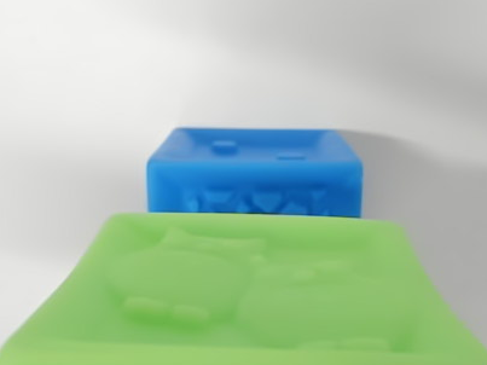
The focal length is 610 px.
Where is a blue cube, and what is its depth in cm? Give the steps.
Position in the image: (302, 172)
Endpoints: (147, 168), (361, 174)
Size in pixels = √((361 - 147)² + (174 - 168)²) = 214 px
True size ≈ 5.3 cm
Depth = focal length × true size / size in pixels = 610 × 5.3 / 214 = 15.1 cm
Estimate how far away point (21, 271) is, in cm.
21.4
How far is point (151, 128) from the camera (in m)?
0.199
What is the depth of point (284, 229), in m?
0.102
